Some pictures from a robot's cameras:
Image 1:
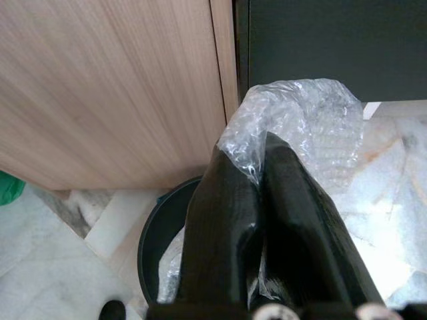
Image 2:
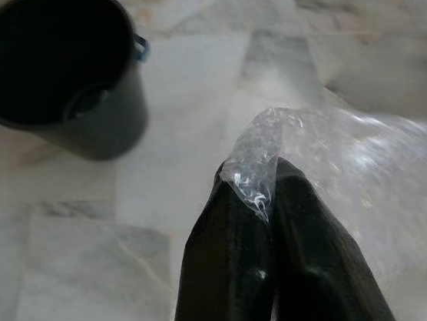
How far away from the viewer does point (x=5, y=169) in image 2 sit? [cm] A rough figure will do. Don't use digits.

Seventy-nine centimetres

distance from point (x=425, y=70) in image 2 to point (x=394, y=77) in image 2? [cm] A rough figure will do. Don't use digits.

Nine centimetres

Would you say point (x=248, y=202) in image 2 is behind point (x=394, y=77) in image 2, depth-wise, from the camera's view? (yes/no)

No

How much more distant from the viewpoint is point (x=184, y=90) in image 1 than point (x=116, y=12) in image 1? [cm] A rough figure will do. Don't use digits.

Ten centimetres

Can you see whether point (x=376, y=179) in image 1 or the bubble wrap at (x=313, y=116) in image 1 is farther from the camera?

Point (x=376, y=179) in image 1

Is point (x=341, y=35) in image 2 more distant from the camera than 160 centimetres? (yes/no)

No

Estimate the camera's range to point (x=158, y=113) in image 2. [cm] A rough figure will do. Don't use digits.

Seventy-nine centimetres

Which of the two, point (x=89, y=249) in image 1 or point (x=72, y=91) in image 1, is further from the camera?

Point (x=89, y=249) in image 1

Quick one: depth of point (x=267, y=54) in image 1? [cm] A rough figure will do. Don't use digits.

Fifty centimetres

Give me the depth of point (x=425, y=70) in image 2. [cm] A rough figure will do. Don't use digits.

Eighty-two centimetres

